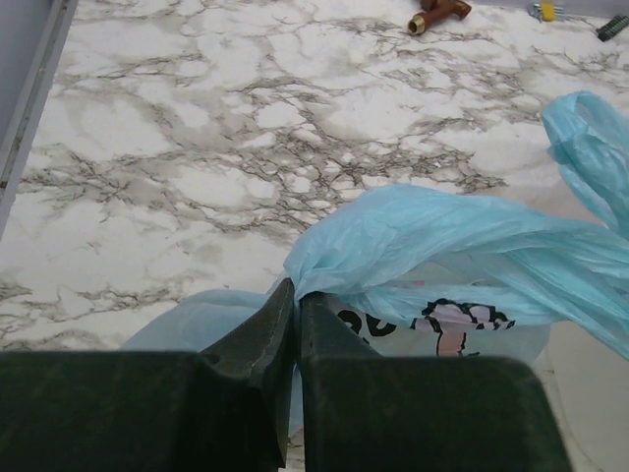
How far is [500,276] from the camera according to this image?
167 millimetres

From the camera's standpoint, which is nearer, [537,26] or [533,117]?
[533,117]

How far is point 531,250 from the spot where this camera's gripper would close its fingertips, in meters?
0.10

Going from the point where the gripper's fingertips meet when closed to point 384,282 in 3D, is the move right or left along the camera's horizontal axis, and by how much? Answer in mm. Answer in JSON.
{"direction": "right", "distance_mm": 33}

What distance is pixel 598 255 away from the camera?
0.521 ft

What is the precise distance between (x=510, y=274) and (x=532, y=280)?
0.01 metres

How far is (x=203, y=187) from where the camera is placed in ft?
1.37

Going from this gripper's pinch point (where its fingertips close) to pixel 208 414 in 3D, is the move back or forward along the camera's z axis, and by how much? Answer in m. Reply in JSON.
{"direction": "back", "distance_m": 0.109}

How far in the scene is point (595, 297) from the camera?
6.31 inches

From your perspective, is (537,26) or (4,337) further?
(537,26)

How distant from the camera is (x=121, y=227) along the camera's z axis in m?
0.39

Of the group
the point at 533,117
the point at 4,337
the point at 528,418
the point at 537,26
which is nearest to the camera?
the point at 528,418

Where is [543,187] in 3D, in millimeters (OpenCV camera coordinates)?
(284, -67, 479)

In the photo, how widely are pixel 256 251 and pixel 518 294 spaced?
27.5 centimetres

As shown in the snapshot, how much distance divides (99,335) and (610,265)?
15.00 inches

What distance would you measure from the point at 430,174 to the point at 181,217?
0.955ft

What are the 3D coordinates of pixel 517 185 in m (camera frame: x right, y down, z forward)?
(0.249, -0.069, 0.474)

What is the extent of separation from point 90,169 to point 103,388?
0.45 meters

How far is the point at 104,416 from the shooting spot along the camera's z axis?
0.03m

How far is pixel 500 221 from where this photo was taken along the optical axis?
0.513 ft

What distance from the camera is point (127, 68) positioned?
0.46m

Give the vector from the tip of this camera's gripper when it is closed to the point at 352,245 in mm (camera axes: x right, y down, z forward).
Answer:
(20, -17, 4)

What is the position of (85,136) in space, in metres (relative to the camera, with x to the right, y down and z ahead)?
(-0.256, -0.116, 0.423)

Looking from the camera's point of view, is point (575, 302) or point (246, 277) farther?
point (246, 277)

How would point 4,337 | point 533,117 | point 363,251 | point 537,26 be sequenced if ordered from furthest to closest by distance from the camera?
point 537,26
point 533,117
point 4,337
point 363,251

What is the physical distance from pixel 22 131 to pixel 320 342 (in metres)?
0.49

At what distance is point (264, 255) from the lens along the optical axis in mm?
398
